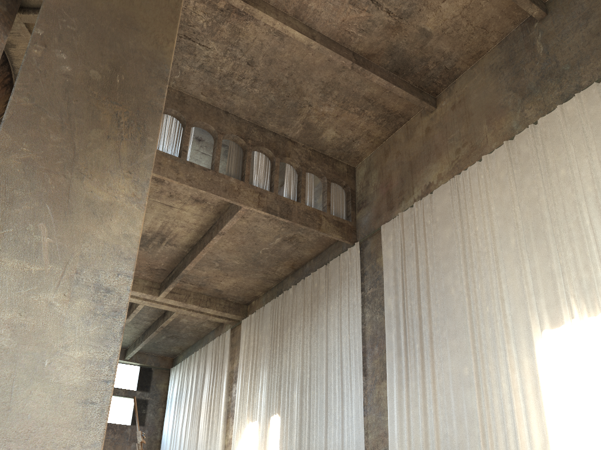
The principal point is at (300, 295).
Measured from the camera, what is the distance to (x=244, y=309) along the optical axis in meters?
20.9

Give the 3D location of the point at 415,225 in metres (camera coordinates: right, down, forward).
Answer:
(2.83, -1.69, 12.67)

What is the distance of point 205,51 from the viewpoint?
12.4 meters

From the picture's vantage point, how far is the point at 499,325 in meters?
9.81

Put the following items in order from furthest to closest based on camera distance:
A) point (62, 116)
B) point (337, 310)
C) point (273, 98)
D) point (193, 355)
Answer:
point (193, 355) → point (337, 310) → point (273, 98) → point (62, 116)

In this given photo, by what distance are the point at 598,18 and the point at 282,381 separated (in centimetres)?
1233

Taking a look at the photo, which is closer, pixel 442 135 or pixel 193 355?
pixel 442 135

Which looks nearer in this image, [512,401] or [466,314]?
[512,401]

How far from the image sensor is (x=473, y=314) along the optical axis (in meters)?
10.5

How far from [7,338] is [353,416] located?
1057cm

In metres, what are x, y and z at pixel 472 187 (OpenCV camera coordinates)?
(3.76, -2.34, 11.26)

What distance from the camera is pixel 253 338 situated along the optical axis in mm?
19272

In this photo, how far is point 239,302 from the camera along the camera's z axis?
2075cm

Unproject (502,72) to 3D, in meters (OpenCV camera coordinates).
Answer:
(4.53, -4.98, 11.56)

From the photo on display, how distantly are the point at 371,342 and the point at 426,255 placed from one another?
2.76 metres

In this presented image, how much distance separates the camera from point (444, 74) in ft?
41.9

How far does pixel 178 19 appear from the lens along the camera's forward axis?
4946mm

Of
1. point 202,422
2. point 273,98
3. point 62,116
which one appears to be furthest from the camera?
point 202,422

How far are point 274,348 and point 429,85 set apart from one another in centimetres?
949

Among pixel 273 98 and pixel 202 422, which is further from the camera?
pixel 202 422

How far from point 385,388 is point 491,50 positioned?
328 inches

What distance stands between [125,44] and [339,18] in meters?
8.34

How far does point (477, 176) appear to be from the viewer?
36.7 feet
